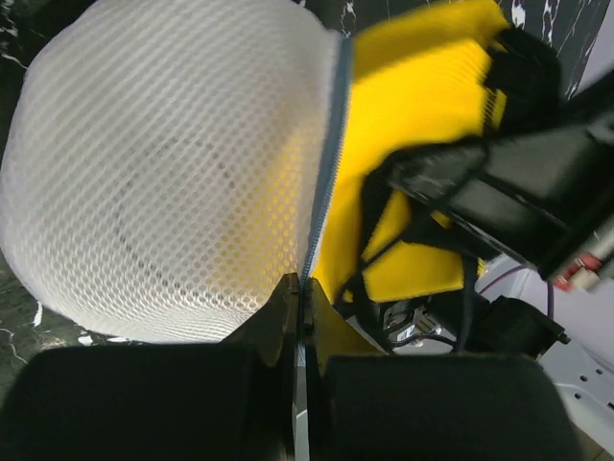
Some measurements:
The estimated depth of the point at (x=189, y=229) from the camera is 0.140 m.
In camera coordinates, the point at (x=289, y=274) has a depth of 0.139 m.
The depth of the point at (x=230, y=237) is 0.141 m.
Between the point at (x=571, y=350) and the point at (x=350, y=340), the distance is 0.406 m.
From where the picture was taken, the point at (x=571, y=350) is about 0.379 m away.
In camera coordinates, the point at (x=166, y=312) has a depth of 0.150 m.
